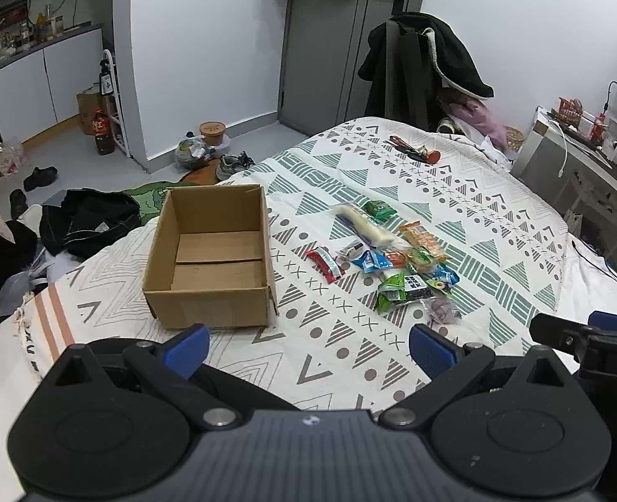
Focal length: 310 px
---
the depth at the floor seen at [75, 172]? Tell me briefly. Roughly 1357 millimetres.
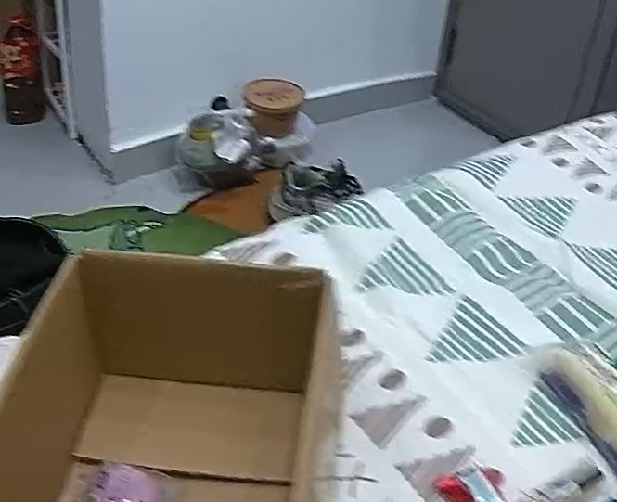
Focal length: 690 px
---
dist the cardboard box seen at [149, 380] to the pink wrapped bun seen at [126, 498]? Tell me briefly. Straight line: 109 millimetres.
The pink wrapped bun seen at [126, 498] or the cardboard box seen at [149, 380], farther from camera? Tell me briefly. The cardboard box is farther.
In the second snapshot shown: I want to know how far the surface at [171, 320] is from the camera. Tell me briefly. The depth is 407 millimetres.
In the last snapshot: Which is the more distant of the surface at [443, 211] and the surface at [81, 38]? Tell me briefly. That's the surface at [81, 38].
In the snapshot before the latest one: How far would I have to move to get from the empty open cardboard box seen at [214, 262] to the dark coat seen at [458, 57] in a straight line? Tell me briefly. Roughly 995 millimetres.
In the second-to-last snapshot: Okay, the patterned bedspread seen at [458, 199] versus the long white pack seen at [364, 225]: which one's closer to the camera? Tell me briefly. The closer one is the long white pack.
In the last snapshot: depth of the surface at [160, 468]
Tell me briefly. The surface at [160, 468] sits about 376 millimetres away.
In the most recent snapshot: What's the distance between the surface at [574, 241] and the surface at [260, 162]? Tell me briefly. I'd say 983 millimetres.
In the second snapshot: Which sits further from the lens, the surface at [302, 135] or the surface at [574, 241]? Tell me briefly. The surface at [302, 135] is further.
